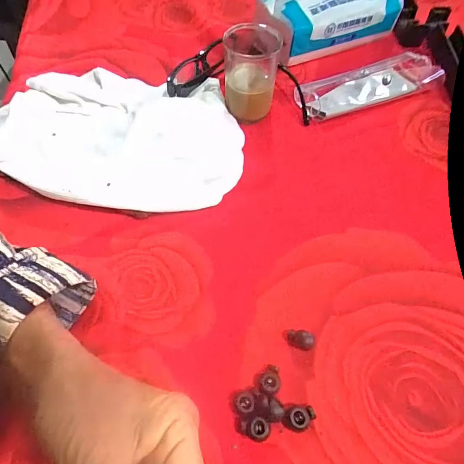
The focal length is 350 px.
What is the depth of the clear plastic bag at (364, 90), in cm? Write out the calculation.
Edge pixels: (307, 111), (441, 68)
Physical span ≈ 15.3 cm
Apparent span = √((441 - 307)² + (111 - 68)²) = 141 px
Depth = focal length × physical span / apparent span = 350 × 15.3 / 141 = 38.0 cm
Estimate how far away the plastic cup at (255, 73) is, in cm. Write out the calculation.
Edge pixels: (252, 22), (252, 122)
Physical span ≈ 10.1 cm
Apparent span = 122 - 22 = 100 px
Depth = focal length × physical span / apparent span = 350 × 10.1 / 100 = 35.4 cm
